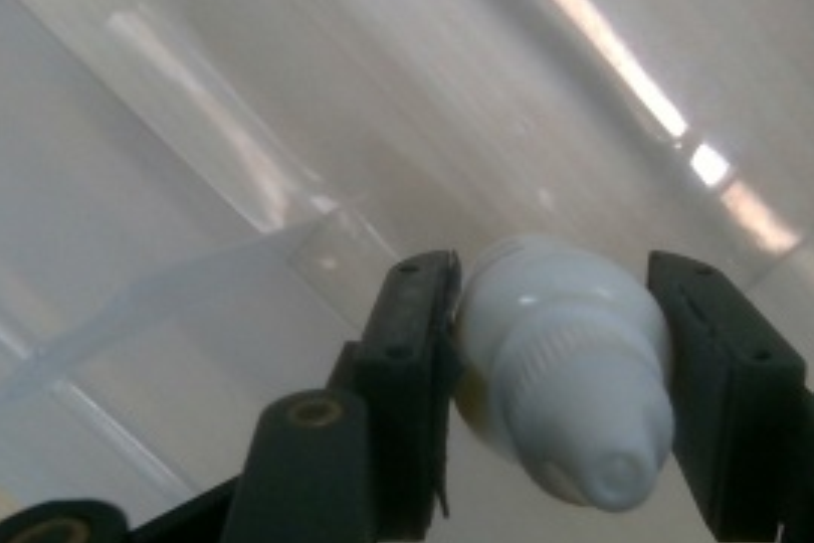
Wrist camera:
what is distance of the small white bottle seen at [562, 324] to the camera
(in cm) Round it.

8 centimetres

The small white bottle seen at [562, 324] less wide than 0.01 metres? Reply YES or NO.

NO

